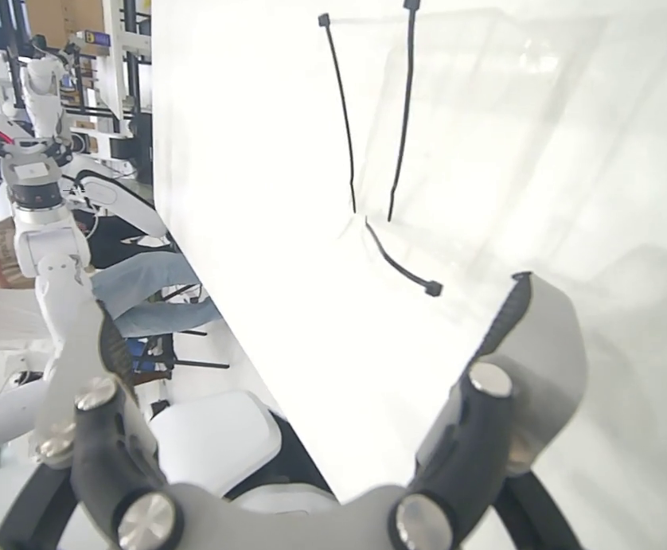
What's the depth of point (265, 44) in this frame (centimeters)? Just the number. 29.5
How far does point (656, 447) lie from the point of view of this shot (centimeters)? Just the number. 12.2
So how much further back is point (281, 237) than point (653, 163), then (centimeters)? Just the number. 18.7
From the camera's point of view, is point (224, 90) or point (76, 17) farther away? point (76, 17)
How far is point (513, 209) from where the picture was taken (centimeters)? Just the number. 15.2
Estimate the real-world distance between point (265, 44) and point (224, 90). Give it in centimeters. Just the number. 9.7
